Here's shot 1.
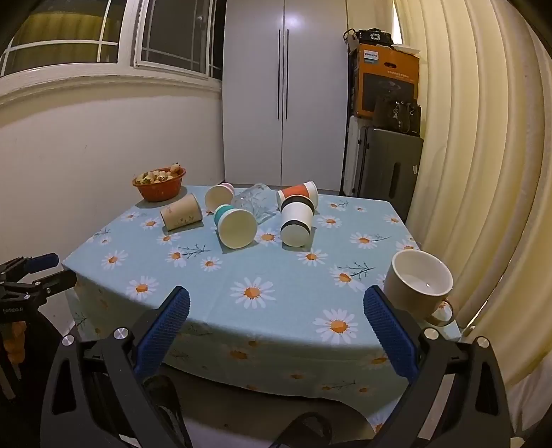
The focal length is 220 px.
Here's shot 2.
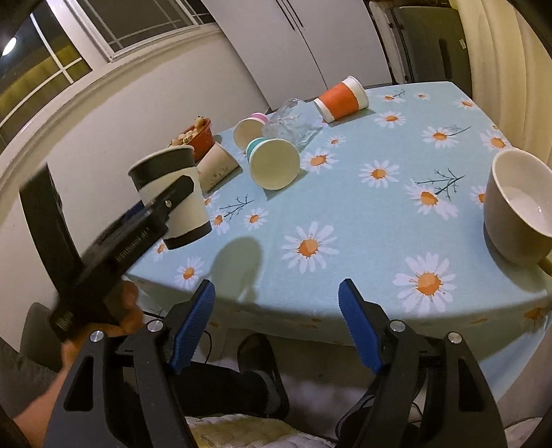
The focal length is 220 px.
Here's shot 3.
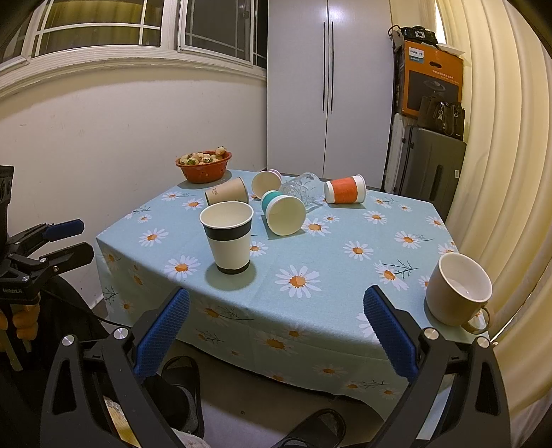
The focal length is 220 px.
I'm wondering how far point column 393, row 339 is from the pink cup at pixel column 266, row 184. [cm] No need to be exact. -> 48 centimetres
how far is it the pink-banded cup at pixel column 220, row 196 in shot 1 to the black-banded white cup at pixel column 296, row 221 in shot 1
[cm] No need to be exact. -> 22 centimetres
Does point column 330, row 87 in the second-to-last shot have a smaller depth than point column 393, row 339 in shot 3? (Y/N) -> N
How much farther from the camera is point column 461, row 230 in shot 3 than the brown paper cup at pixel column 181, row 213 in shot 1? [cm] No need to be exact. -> 45 centimetres
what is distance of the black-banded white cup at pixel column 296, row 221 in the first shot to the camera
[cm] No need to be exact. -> 40 centimetres
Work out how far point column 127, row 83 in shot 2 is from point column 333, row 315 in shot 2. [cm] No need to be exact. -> 109 centimetres
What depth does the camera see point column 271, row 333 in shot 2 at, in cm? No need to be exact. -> 42 centimetres
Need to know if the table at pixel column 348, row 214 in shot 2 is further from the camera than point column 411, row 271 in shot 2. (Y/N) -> Y
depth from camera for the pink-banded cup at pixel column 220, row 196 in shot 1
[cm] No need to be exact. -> 52 centimetres
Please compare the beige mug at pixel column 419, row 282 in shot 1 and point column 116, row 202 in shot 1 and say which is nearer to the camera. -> the beige mug at pixel column 419, row 282 in shot 1
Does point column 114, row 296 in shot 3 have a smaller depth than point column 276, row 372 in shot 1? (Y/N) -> N
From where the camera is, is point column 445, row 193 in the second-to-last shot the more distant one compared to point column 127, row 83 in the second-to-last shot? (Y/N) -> N
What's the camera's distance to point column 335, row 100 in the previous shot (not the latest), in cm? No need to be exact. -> 34 centimetres
